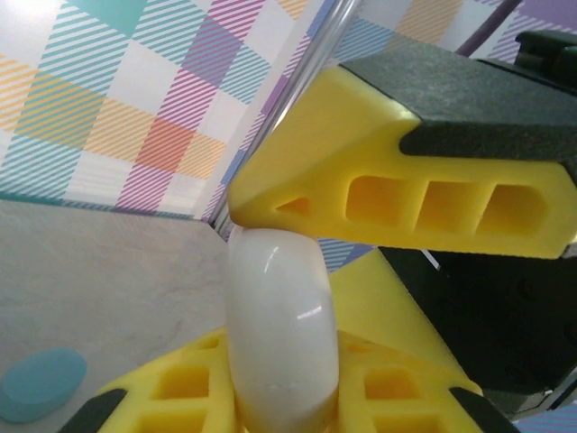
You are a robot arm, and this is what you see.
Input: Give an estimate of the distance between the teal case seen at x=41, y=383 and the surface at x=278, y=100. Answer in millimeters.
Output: 638 mm
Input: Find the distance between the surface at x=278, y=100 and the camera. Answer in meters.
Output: 0.748 m
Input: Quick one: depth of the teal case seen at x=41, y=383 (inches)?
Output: 10.0 in
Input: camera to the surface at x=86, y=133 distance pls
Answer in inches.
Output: 20.2 in
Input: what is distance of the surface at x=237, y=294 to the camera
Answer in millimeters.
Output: 60 mm
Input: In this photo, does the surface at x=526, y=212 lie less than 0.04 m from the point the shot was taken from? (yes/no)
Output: No
